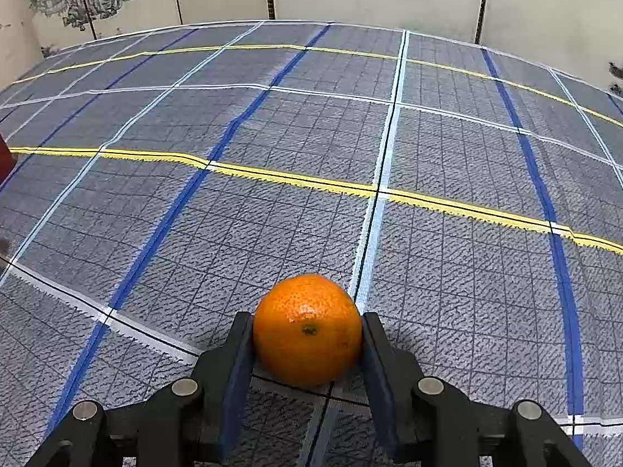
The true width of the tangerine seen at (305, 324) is 3.6 cm.
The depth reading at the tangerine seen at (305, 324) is 10.1 cm.
